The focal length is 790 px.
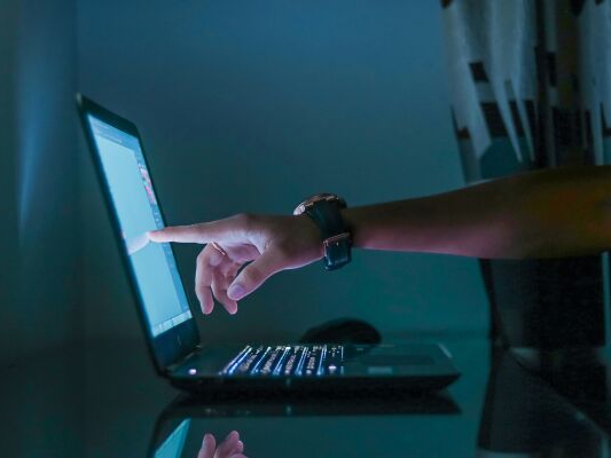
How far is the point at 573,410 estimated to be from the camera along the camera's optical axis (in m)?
0.78

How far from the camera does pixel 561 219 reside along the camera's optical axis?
3.81ft

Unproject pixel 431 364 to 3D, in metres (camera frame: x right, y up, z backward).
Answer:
(0.15, -0.16, -0.94)

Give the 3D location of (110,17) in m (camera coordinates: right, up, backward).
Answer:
(-0.36, 0.39, -1.45)

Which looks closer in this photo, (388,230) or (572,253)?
(388,230)

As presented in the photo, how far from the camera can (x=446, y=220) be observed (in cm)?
105

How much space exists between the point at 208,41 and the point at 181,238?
1.99 ft

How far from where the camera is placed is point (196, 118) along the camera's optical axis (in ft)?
4.74

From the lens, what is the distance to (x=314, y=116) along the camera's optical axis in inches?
57.4

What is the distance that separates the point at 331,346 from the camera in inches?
44.1

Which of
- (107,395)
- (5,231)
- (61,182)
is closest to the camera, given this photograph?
(107,395)

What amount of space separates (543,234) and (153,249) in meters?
0.58

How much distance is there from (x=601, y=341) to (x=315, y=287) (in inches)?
19.7

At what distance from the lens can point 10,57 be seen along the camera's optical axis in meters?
1.14

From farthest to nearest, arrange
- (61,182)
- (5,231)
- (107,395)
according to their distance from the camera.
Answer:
(61,182), (5,231), (107,395)

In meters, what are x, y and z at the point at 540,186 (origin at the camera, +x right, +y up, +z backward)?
(0.33, 0.06, -1.11)

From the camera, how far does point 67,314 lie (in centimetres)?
135

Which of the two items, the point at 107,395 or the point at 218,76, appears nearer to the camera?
the point at 107,395

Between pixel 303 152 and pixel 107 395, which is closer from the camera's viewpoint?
pixel 107 395

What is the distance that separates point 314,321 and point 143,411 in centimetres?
64

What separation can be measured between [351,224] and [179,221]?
0.55m

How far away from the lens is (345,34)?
1464mm

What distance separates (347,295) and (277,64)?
0.45m
